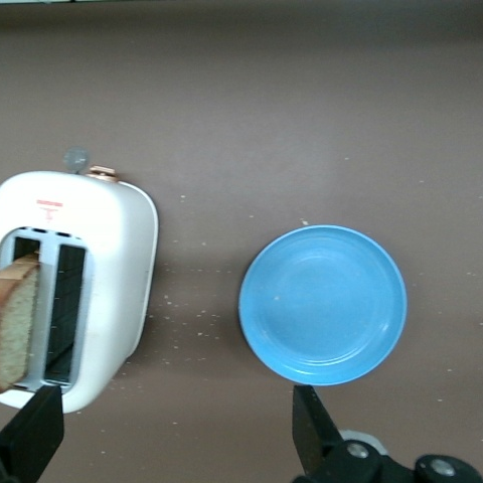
the blue plate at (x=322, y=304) ahead of fingertips along the approach axis	322 millimeters.
Euclidean distance to the bread slice from fingertips	192 millimeters.
the blue plate horizontal side vs hand	Right.
